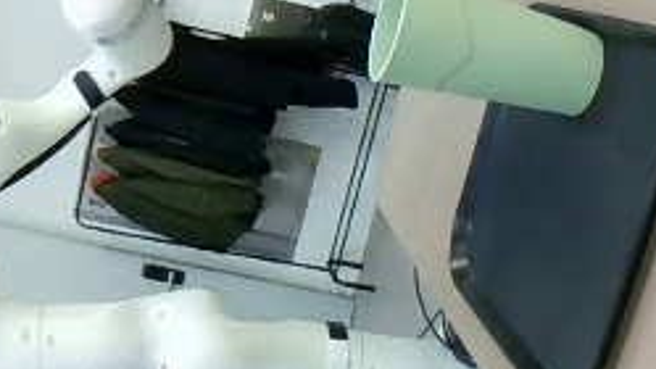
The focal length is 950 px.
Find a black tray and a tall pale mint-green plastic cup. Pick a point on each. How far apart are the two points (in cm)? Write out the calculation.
Black tray: at (559, 209), depth ≈ 70.4 cm
Tall pale mint-green plastic cup: at (454, 38), depth ≈ 63.5 cm
Difference in the image plane ≈ 14.1 cm
Depth difference = 70.4 - 63.5 = 6.9 cm
Straight-line distance = sqrt(difference in the image plane^2 + depth difference^2) = sqrt(14.1^2 + 6.9^2) = 15.7 cm
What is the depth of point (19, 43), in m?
4.195
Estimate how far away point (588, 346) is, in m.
0.617
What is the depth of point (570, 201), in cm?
69.4
